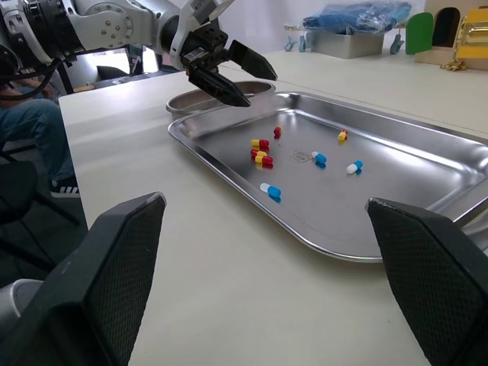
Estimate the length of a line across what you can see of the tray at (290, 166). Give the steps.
Actual size ≈ 27.6 cm
Edge pixels: (175, 137), (476, 214)
Size in pixels = √((476 − 175)² + (214 − 137)²) = 311 px
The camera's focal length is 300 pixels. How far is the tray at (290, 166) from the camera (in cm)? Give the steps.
Depth = focal length × actual size ÷ size in pixels = 300 × 27.6 ÷ 311 = 26.6 cm
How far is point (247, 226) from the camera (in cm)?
22.8
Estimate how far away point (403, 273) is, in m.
0.081
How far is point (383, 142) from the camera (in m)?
0.318
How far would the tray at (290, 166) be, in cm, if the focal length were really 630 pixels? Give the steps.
Depth = focal length × actual size ÷ size in pixels = 630 × 27.6 ÷ 311 = 55.9 cm
